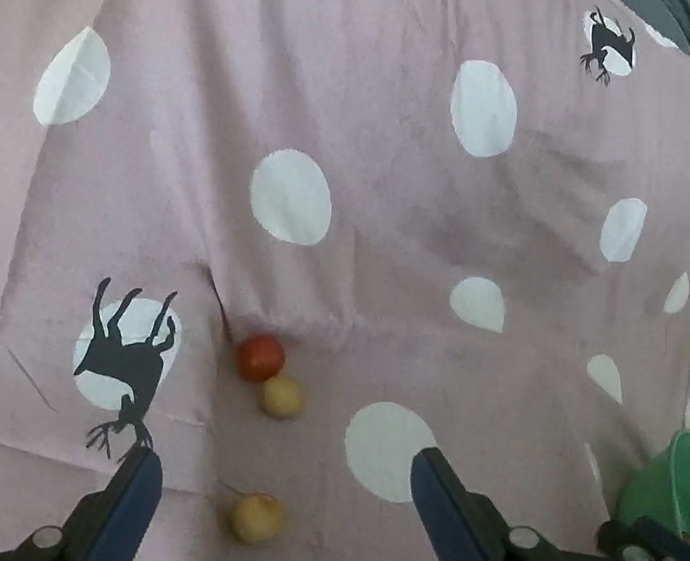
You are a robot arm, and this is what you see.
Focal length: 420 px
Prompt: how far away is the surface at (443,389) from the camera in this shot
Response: 296 mm.

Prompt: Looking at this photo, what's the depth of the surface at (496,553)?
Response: 64 mm.

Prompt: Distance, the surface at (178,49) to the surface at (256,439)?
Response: 245 mm.

